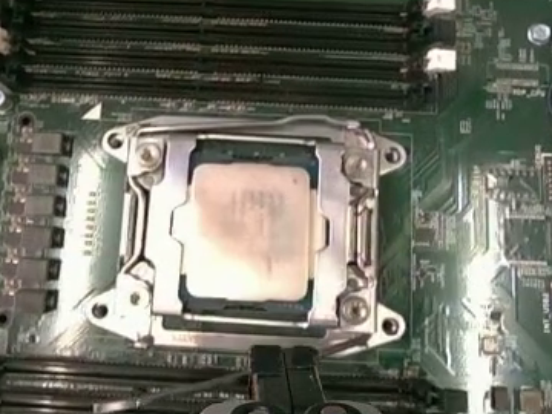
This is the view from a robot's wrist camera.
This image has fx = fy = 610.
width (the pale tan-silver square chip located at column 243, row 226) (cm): 4.5
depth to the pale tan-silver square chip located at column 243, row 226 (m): 0.194
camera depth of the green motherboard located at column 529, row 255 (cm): 20.0
